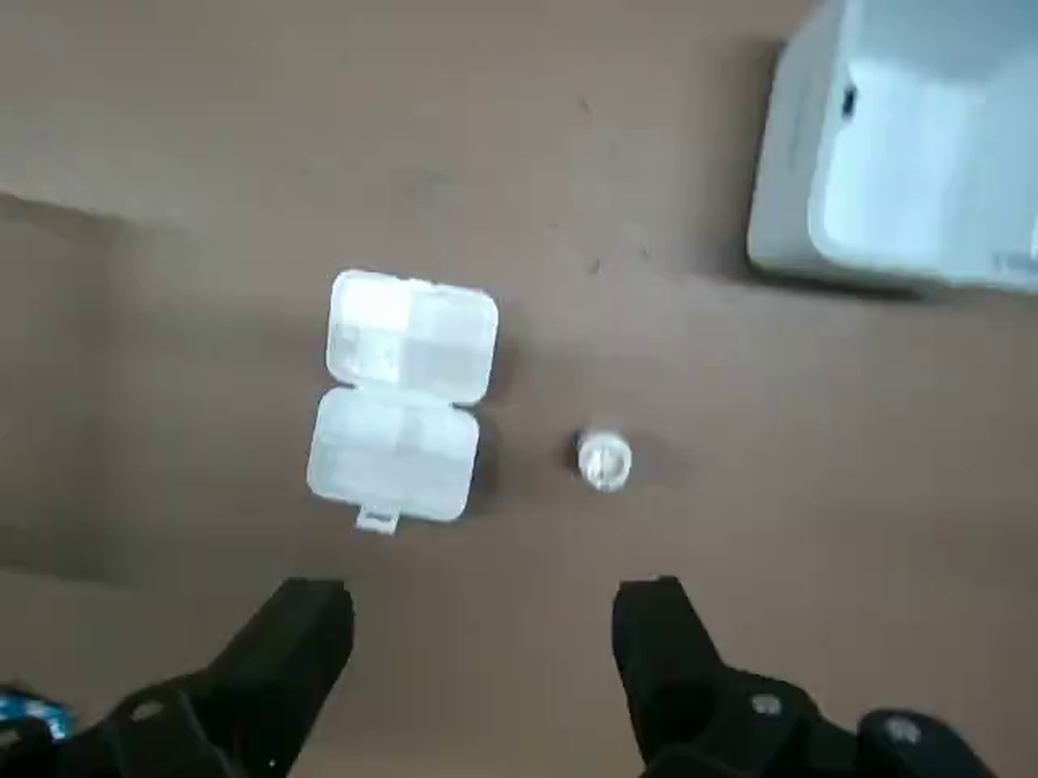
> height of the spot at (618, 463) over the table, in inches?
1.7 in
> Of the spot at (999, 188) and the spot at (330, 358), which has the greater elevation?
The spot at (999, 188)
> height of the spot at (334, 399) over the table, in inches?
0.6 in
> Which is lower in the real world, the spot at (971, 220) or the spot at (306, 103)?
The spot at (306, 103)
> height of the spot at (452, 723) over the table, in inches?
0.0 in
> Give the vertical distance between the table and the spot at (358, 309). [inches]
0.6 in
